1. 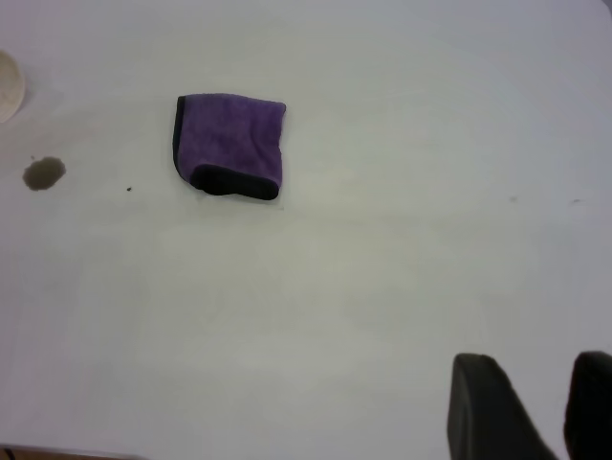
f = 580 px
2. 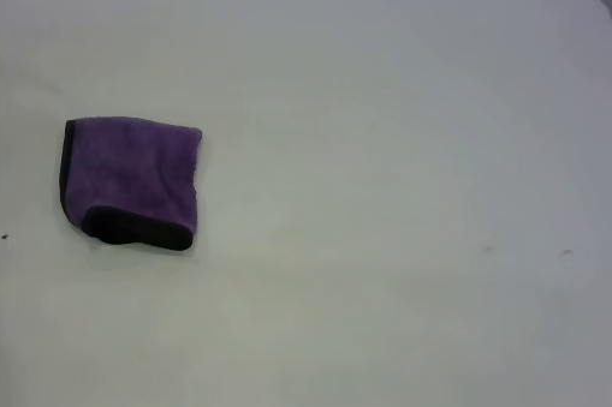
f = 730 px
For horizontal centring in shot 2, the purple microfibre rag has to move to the right.
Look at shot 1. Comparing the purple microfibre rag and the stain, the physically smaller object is the stain.
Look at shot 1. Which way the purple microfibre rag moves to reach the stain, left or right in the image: left.
